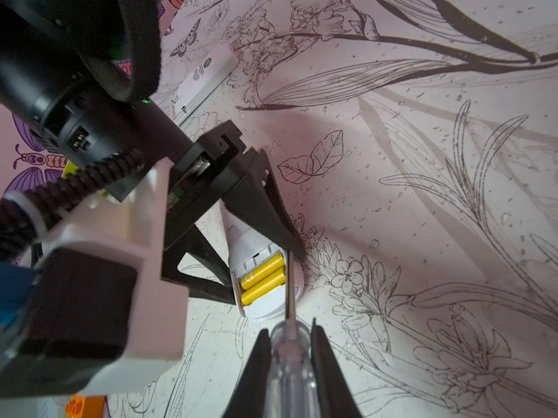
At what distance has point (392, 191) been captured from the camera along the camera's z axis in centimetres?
16.2

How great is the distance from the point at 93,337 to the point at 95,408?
295 mm

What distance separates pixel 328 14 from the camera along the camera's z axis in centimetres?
25.2

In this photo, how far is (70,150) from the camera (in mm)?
133

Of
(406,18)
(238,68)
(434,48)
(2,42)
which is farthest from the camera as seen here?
(238,68)

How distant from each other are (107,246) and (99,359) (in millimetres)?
32

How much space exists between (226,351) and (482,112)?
24.4 cm

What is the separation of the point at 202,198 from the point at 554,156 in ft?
0.61

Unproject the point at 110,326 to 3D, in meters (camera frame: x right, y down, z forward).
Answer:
(-0.048, 0.031, 0.072)

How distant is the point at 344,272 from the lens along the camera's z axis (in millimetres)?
166

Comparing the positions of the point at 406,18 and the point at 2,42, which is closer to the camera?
the point at 2,42

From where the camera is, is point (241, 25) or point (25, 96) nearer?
point (25, 96)

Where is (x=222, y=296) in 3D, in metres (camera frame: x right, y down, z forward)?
(-0.043, 0.062, 0.188)

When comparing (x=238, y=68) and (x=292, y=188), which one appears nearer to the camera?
(x=292, y=188)

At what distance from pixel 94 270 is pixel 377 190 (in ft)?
0.52

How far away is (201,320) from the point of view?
22.8 cm

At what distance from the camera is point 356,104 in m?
0.20

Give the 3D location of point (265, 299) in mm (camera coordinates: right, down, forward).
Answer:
(-10, 62, 180)

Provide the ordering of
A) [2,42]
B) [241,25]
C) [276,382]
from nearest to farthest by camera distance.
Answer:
[276,382], [2,42], [241,25]

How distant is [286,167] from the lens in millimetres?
223

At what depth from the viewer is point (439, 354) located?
0.12 meters

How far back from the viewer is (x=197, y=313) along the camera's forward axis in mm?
235

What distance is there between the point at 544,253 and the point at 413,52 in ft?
0.51
